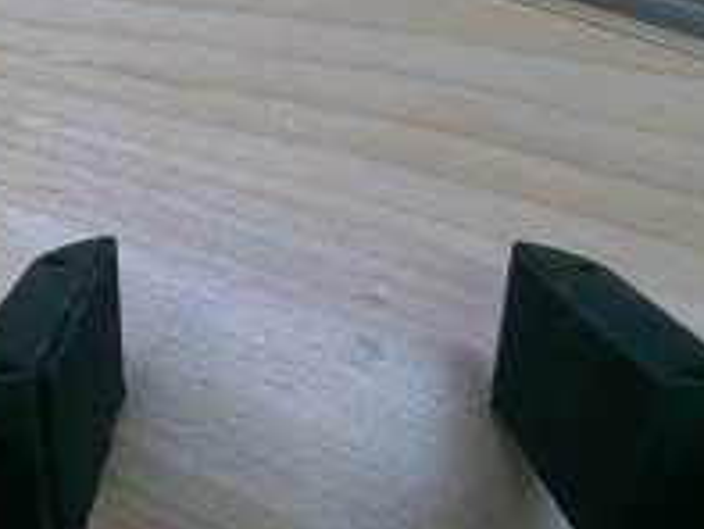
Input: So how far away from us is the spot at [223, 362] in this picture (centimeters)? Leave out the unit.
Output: 11.3
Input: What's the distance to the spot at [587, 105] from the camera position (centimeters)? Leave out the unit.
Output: 14.8
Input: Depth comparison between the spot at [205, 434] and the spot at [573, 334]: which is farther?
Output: spot at [205, 434]
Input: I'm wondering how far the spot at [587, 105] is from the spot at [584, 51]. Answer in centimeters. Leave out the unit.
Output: 1.3
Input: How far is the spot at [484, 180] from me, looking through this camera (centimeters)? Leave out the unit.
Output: 13.6
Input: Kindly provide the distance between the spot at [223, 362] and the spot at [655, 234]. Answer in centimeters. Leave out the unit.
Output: 7.4
